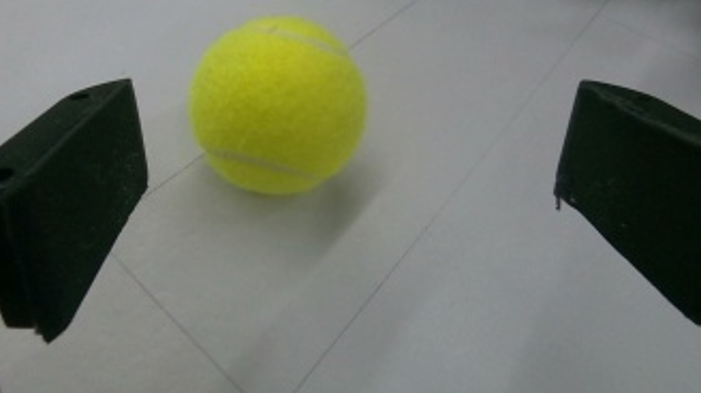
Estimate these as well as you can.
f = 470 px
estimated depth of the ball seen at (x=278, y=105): 15 centimetres.
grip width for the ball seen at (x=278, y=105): 6 centimetres.
